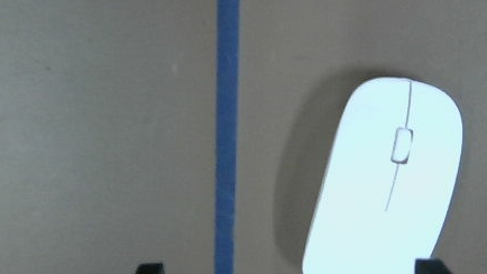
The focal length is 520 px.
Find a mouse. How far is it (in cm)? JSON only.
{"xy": [395, 156], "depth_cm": 23.1}
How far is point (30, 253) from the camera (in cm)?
26.0
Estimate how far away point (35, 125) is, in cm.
24.2
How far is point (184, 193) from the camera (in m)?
0.252
